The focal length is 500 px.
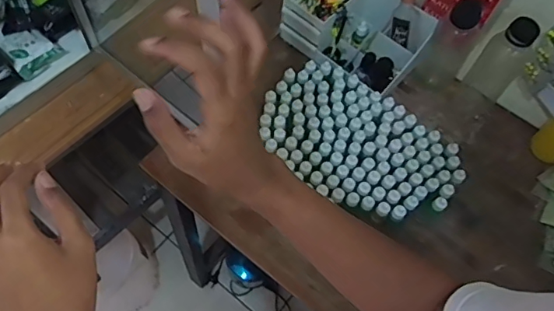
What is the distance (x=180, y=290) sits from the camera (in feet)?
4.63

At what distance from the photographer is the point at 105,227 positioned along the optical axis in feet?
3.75

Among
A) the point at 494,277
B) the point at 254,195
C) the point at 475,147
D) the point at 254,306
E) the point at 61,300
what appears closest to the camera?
the point at 61,300

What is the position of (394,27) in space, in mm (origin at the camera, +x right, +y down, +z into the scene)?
(198, -218, 866)

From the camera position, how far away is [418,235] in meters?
0.76

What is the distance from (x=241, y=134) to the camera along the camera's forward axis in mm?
388

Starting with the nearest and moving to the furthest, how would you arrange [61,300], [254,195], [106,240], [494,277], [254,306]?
1. [61,300]
2. [254,195]
3. [494,277]
4. [106,240]
5. [254,306]

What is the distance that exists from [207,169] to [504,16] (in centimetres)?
58.8

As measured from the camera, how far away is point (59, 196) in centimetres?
37.4

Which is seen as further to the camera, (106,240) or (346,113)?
(106,240)

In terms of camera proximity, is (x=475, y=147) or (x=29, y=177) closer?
(x=29, y=177)

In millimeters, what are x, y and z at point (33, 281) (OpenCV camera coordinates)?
(-166, 86, 332)

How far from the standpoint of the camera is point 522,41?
0.73 meters

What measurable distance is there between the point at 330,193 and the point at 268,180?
35.0 cm

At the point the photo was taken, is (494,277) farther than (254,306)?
No

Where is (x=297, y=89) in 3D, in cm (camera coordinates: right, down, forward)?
(3.3, -10.9, 82.7)

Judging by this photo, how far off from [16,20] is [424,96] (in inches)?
26.15

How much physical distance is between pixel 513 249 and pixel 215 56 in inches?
24.22

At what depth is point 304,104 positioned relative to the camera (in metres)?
0.81

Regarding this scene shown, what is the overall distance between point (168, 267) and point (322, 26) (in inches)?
35.26

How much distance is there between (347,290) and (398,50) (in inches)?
21.18

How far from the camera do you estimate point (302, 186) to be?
43.0 centimetres

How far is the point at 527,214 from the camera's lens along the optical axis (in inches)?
31.37
